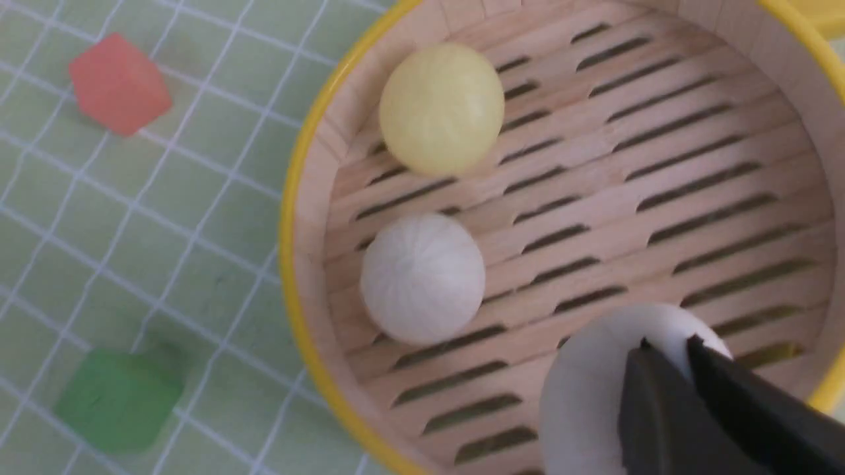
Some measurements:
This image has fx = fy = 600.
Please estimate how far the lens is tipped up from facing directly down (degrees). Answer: 22
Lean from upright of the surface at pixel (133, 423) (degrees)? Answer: 6
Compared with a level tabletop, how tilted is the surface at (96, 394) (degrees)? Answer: 22
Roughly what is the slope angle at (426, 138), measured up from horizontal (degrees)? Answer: 36
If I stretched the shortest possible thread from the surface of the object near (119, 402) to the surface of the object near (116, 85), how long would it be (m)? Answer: 0.145
